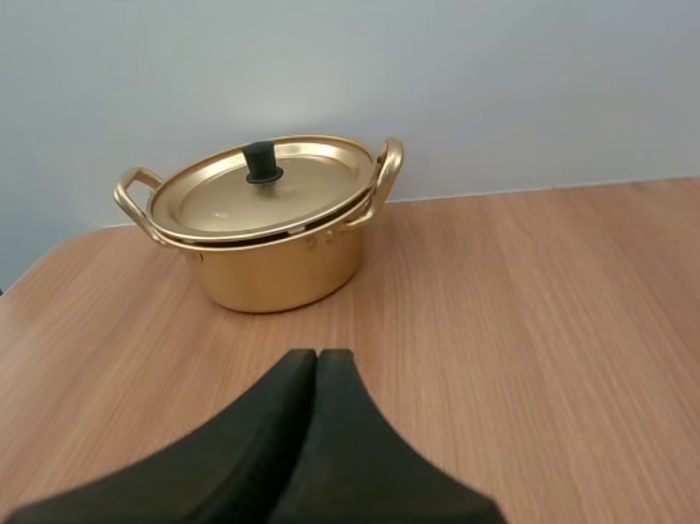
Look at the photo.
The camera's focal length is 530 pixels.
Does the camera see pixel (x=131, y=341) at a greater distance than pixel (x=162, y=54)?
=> No.
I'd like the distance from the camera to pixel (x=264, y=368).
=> Roughly 33.0 centimeters.
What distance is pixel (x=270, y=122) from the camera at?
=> Roughly 45.9 centimeters.
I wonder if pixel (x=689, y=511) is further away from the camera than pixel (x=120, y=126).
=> No.
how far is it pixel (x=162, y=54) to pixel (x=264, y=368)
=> Roughly 27.7 centimeters.
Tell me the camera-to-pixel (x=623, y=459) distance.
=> Roughly 24.1 centimeters.
